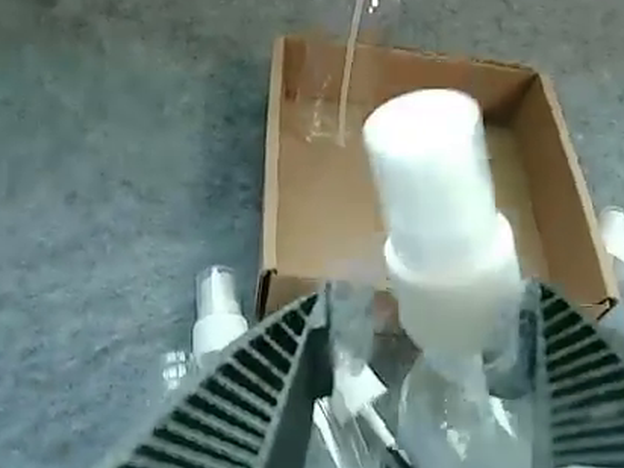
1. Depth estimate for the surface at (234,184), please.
~37.7 cm.
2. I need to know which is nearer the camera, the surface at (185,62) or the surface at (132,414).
The surface at (132,414).
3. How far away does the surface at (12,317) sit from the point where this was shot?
~31.2 cm.
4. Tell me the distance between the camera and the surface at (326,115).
~40.4 cm.
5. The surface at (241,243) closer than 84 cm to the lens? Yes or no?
Yes.
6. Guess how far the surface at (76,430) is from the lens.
~28.8 cm.
